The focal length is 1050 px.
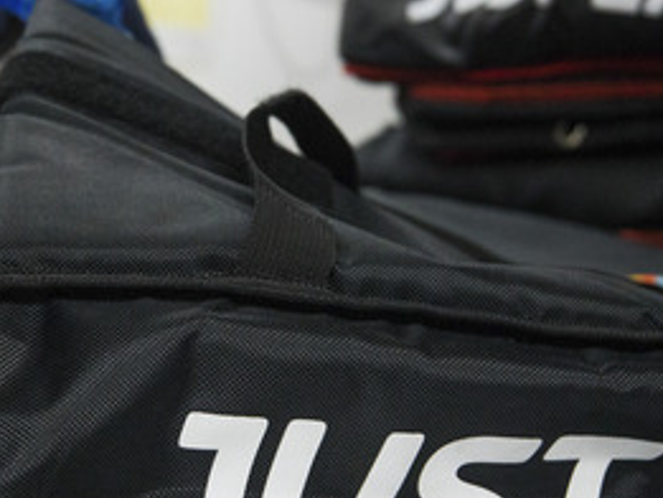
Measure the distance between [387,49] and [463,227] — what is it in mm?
163

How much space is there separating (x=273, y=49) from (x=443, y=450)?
2.54 metres

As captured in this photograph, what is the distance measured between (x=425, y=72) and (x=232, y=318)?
0.54m

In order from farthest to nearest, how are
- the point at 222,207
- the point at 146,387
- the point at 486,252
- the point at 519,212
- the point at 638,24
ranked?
the point at 519,212 → the point at 638,24 → the point at 486,252 → the point at 222,207 → the point at 146,387

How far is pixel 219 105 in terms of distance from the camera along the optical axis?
20.8 inches

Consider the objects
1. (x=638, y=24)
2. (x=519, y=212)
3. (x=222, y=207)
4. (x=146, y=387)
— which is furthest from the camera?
(x=519, y=212)

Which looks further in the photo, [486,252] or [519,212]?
[519,212]

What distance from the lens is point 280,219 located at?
0.35m

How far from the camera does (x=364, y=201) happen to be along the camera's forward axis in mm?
546

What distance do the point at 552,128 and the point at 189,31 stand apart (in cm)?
203

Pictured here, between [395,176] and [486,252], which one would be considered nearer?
[486,252]

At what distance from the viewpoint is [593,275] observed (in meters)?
0.44

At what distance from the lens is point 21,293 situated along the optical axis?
31 cm

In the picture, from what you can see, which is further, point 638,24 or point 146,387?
point 638,24

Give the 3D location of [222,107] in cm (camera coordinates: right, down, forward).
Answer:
(-5, -7, 52)

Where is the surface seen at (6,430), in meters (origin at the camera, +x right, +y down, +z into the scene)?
(-0.10, 0.05, 0.31)

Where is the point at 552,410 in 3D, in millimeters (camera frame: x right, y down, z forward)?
(71, 53, 375)

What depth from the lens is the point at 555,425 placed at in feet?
1.24

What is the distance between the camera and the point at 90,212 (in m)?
0.34

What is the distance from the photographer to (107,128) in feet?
1.42

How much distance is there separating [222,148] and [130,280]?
0.16 m

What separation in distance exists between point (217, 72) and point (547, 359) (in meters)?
2.50

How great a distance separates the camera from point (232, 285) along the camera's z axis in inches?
13.1
